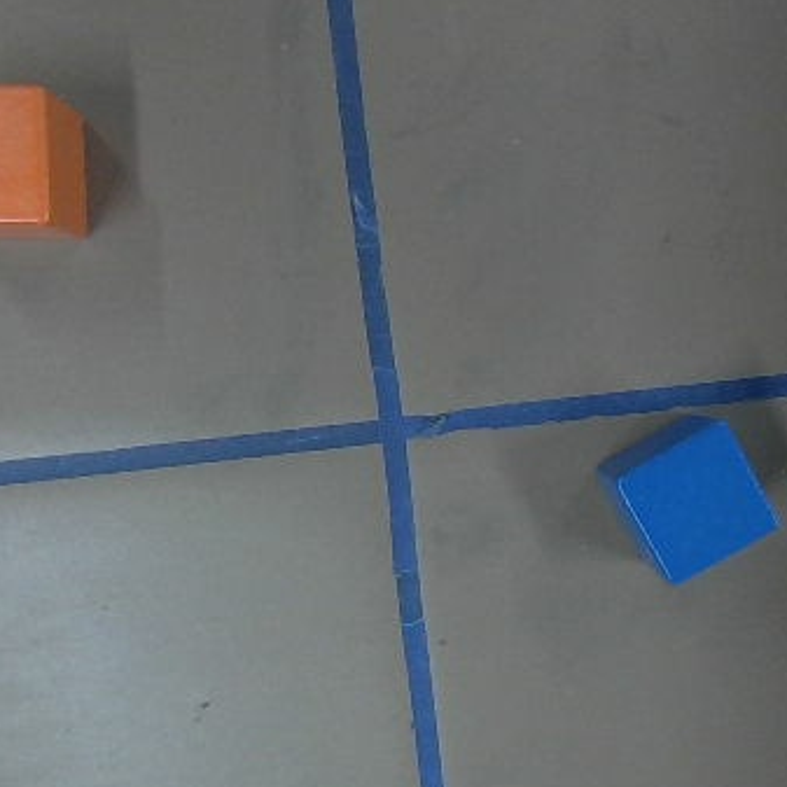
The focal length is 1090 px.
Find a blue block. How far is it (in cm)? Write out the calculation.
Pixel: (687, 493)
Opposite edges: (631, 529), (748, 464)
Apparent span = sqrt((748 - 631)^2 + (529 - 464)^2) = 134 px
Real span ≈ 5.1 cm
Distance from the camera = focal length * real span / apparent span = 1090 * 5.1 / 134 = 41.5 cm
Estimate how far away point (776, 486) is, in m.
0.471
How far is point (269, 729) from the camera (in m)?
0.471
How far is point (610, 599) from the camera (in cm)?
47.3
